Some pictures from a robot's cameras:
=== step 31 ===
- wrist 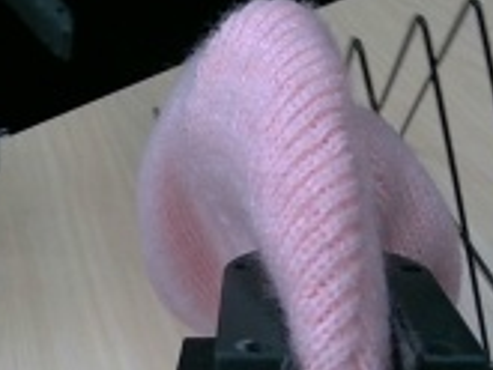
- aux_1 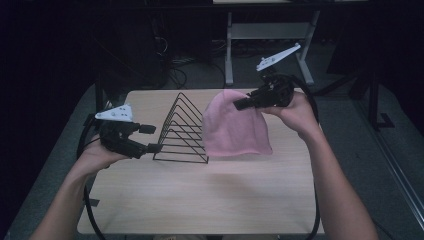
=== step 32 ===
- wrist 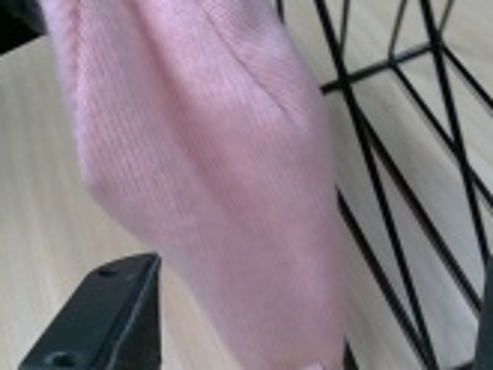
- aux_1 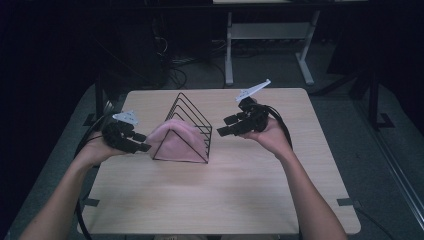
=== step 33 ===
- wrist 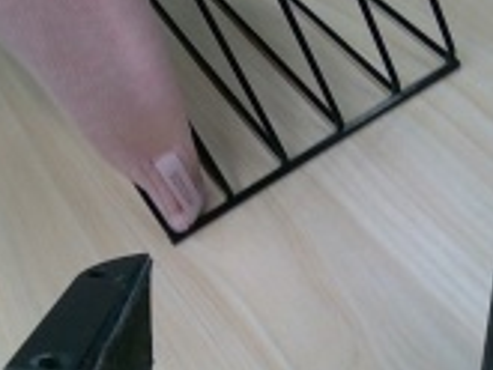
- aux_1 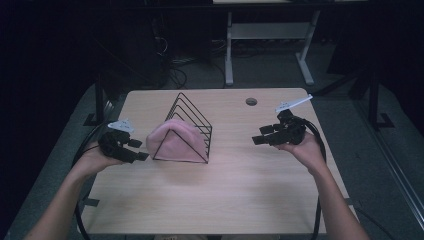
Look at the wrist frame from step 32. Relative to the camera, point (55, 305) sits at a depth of 13.3 inches.
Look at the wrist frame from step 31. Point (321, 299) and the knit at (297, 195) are 0.5 inches apart.
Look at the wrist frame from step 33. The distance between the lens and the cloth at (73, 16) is 9.2 inches.
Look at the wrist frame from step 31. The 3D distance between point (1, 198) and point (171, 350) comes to 8.7 inches.
